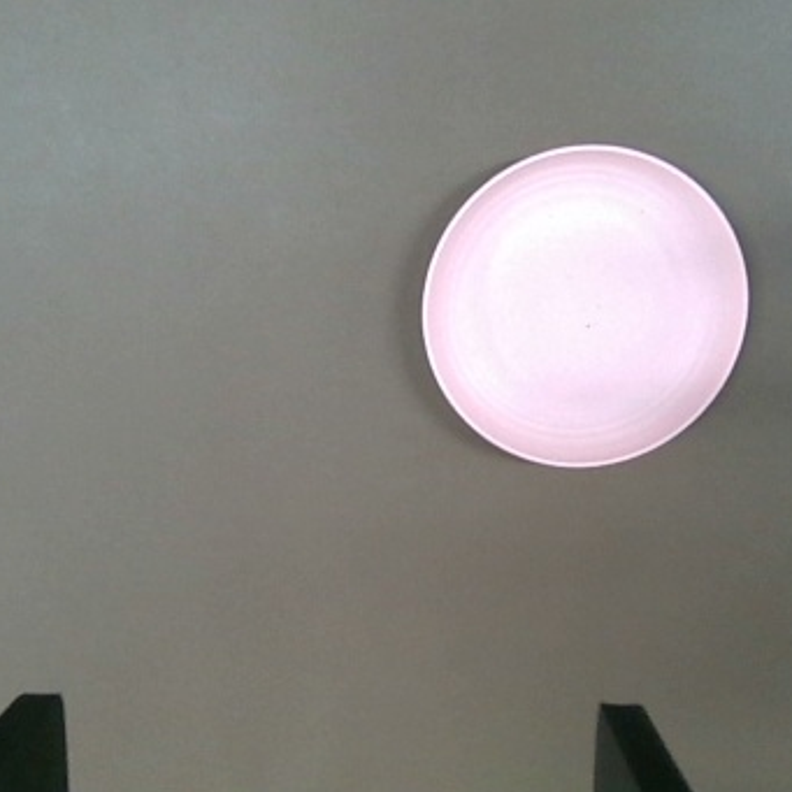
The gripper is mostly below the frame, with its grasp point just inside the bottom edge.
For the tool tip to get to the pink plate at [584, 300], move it 5 inches right, 4 inches up and 16 inches forward.
